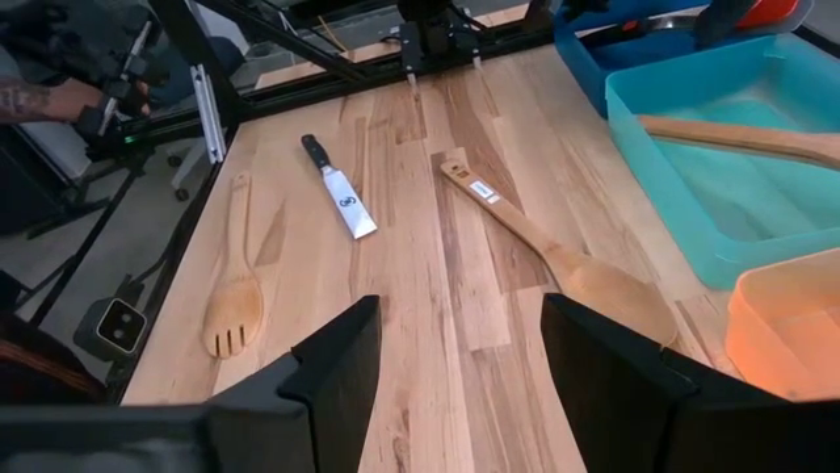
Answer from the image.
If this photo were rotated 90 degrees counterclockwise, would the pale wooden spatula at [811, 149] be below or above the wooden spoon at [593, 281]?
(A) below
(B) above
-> (B) above
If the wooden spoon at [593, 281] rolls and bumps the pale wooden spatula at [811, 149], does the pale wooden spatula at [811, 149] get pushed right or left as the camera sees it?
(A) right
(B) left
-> (A) right
